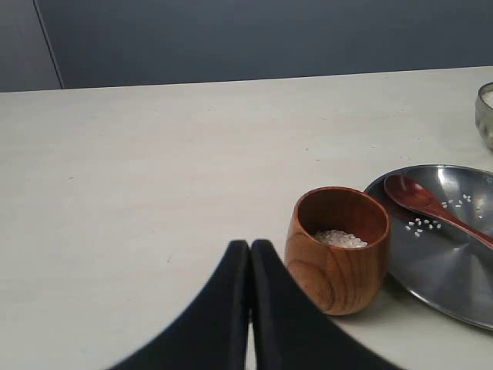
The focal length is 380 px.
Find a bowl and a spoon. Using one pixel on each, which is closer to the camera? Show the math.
Bowl: pixel (341, 277), depth ≈ 25.1 cm
Spoon: pixel (403, 189), depth ≈ 39.9 cm
Compare the depths: 25.1 < 39.9
Closer: bowl
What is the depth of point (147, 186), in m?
0.43
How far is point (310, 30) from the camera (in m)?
0.86
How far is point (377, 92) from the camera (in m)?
0.63
